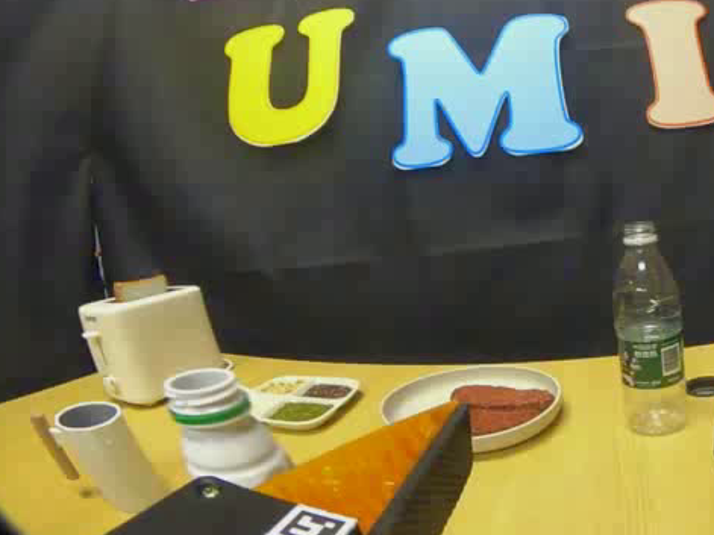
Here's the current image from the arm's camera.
Q: farther from camera: the spot at (570, 426) or the spot at (526, 159)?
A: That would be the spot at (526, 159).
Q: Is the spot at (538, 534) nearer the camera than the spot at (616, 370), or is it the reverse?
A: The spot at (538, 534), I think.
Q: What's the length of the vector from the spot at (478, 184) to the spot at (570, 426)?
A: It's about 52.6 cm.
